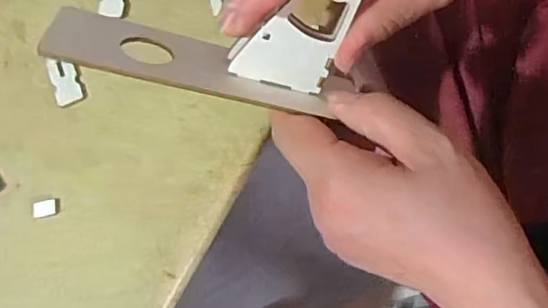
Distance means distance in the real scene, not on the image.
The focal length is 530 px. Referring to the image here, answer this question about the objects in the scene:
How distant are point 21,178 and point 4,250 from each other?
4.2 cm

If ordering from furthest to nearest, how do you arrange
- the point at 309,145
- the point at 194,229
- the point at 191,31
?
the point at 191,31
the point at 194,229
the point at 309,145

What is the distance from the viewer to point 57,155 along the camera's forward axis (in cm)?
34.3

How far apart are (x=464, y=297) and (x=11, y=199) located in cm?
26.3

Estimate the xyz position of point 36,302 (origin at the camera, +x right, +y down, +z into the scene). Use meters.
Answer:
(-0.125, 0.080, 0.316)

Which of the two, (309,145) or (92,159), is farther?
(92,159)

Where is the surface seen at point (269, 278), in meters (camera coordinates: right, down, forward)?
(-0.002, 0.238, 1.040)

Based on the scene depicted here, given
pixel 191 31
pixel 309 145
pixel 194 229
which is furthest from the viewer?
pixel 191 31

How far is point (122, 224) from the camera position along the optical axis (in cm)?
31.4

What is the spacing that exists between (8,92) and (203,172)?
0.458ft

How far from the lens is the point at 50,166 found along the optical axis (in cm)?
34.2

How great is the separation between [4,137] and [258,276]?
73.9cm

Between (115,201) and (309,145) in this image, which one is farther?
(115,201)

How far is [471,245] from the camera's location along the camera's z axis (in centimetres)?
21.2

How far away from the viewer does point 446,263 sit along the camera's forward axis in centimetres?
21.6

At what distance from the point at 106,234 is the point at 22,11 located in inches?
6.61

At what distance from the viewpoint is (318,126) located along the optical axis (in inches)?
9.92

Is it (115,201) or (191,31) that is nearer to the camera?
(115,201)

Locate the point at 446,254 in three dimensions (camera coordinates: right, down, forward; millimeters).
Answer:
(73, 42, 215)

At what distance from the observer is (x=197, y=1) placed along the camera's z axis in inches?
14.05

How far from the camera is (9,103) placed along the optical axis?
0.362m

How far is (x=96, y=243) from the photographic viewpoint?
315 millimetres

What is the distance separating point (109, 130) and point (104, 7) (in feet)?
0.274
